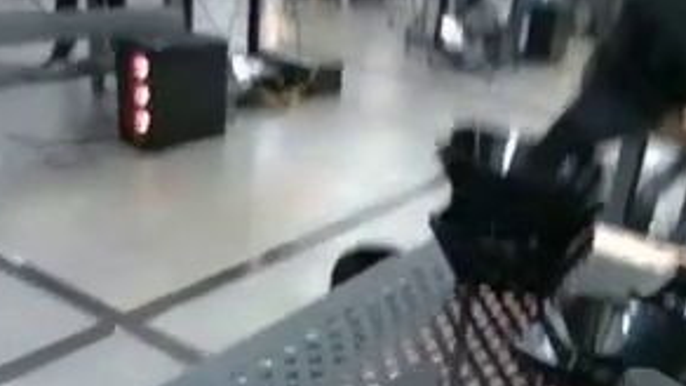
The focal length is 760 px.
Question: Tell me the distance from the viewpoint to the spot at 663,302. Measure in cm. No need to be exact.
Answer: Roughly 38cm.

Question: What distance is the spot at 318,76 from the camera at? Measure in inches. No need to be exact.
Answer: I'd estimate 202in.

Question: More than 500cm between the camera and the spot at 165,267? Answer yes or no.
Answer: no

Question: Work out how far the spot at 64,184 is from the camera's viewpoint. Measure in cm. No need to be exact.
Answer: 330cm.

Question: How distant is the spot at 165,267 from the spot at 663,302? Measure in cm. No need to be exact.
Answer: Close to 242cm.

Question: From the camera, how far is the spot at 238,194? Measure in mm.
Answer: It's 3381mm away.

